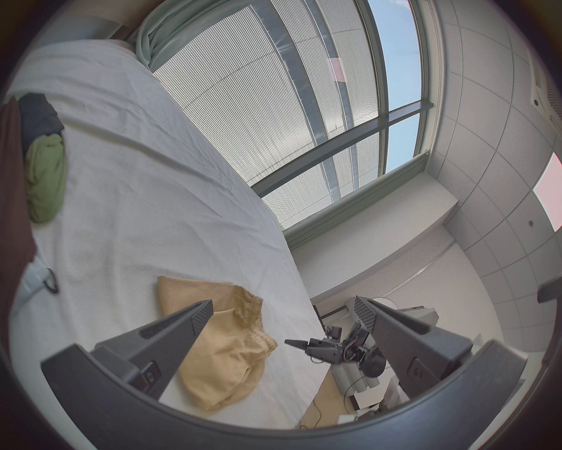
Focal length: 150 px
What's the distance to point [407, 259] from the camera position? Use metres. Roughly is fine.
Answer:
Somewhere near 2.12 metres.
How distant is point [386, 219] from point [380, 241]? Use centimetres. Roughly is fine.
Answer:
roughly 35 centimetres
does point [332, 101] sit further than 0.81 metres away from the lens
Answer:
Yes.
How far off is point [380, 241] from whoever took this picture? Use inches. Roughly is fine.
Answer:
I'd estimate 73 inches.
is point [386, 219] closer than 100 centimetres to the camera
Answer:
No.
